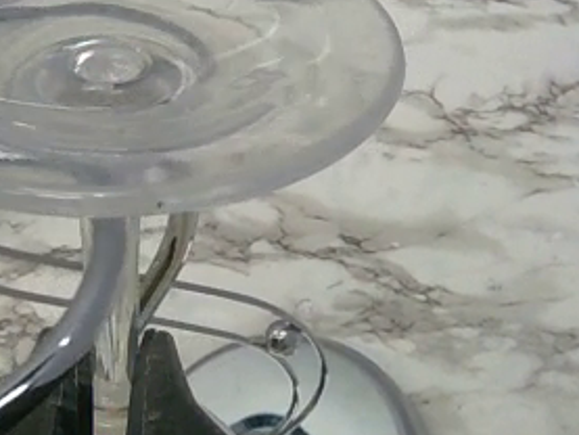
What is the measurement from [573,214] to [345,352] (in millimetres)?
139

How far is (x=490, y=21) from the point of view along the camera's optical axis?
0.542 m

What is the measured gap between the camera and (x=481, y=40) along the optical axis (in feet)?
1.752

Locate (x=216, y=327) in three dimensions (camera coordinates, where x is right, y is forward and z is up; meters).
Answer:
(-0.042, 0.464, -0.062)

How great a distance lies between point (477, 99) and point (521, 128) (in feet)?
0.112

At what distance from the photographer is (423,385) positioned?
415 mm

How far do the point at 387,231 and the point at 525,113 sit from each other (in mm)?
105

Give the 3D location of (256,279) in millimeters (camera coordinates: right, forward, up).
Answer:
(-20, 475, -35)

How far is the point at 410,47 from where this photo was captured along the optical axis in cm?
54.8

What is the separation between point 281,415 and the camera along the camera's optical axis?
1.310 ft

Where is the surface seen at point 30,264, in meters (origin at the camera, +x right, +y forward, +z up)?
(-0.173, 0.528, -0.031)

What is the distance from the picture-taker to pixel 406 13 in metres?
0.565

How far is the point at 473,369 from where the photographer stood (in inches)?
16.27

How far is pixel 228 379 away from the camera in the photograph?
41.7cm

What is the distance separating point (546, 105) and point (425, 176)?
0.257ft

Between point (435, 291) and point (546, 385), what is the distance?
72 millimetres

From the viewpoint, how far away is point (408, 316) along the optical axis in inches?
17.25
